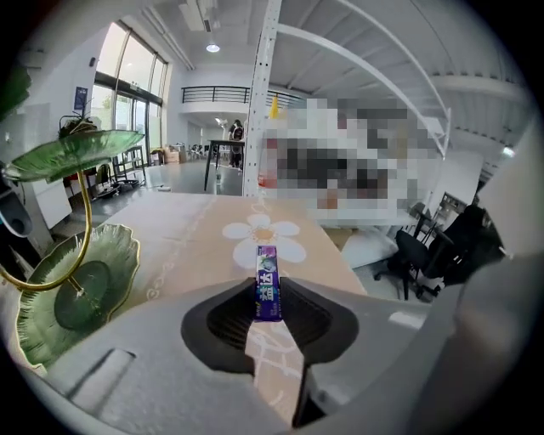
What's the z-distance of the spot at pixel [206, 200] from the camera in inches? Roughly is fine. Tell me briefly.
About 15 in.

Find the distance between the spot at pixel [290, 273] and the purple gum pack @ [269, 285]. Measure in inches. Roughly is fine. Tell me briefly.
Approximately 4 in.

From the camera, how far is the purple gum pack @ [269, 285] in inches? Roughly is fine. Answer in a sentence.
It's about 4 in away.

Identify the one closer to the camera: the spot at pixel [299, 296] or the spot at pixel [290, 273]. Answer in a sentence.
The spot at pixel [299, 296] is in front.

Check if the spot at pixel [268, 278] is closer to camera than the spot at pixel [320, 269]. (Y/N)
Y

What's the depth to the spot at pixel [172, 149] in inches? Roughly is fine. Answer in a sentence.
It's about 154 in away.

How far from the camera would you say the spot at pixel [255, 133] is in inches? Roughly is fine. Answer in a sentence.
I'd say 16 in.

